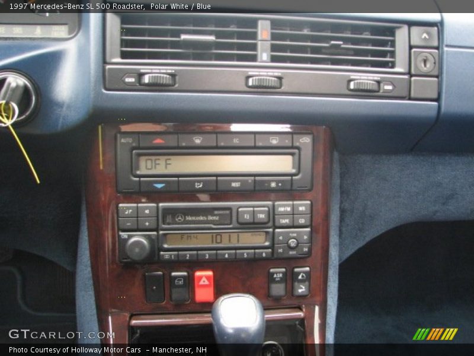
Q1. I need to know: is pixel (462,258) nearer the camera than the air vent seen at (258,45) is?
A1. nope

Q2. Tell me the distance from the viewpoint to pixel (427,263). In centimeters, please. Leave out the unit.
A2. 108.9

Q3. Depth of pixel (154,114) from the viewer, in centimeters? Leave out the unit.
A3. 73.4

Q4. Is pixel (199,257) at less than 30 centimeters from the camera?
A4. nope

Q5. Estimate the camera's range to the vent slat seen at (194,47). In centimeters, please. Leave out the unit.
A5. 72.7

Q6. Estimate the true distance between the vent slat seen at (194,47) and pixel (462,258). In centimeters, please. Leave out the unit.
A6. 56.8

